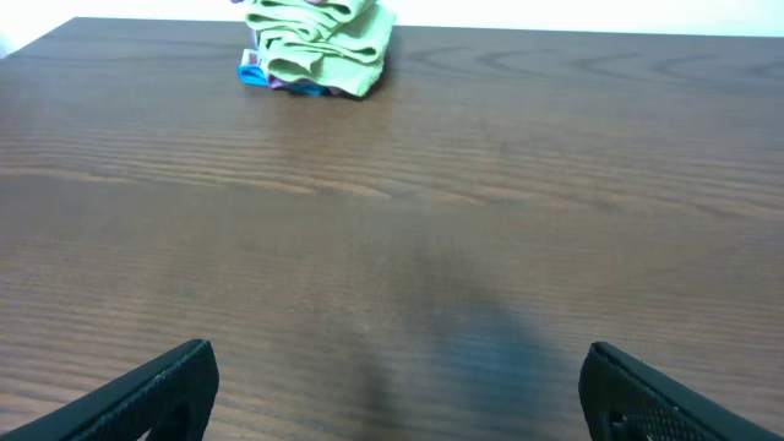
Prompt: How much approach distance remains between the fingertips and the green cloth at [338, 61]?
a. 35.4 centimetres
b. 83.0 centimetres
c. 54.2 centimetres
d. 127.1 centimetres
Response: a

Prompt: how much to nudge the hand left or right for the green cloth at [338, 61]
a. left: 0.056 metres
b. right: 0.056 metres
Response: a

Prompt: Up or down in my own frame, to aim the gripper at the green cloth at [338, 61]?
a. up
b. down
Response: a

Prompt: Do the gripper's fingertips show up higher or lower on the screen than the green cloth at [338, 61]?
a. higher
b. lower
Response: b

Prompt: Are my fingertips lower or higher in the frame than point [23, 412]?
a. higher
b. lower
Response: a

